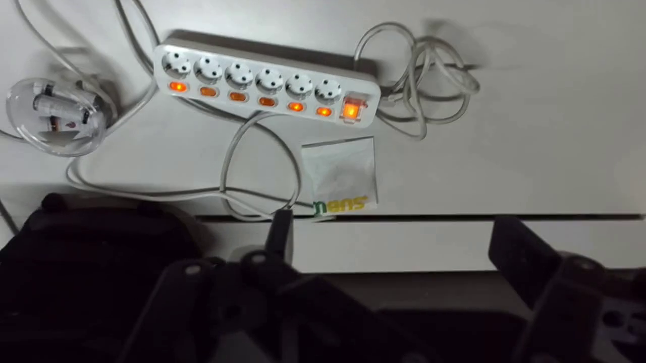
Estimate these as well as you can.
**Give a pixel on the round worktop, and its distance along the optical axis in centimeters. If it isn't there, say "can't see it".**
can't see it

**Point to the paper packet. If it isn't there, say "can't see it".**
column 340, row 174

**Roughly how far is the point at column 467, row 192 from the white power strip at column 254, row 82 in the actual scene? Answer in a sentence. If it isn't there, say "can't see it".**
That's roughly 45.2 centimeters.

**Find a large switch. Give the pixel, then the depth in centimeters. If it isn't there, say "can't see it".**
column 351, row 110, 54.2 centimeters

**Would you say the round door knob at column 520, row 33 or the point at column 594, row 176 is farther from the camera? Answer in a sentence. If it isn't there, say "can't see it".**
can't see it

